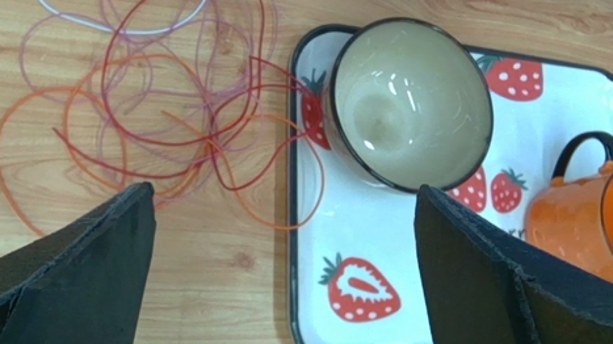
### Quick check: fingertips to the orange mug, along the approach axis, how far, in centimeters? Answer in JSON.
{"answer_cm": 13.3}

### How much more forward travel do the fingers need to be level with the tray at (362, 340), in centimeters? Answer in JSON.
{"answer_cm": 6.4}

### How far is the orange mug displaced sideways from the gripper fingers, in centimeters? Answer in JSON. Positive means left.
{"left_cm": -22.1}

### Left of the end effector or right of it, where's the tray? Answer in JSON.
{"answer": "right"}

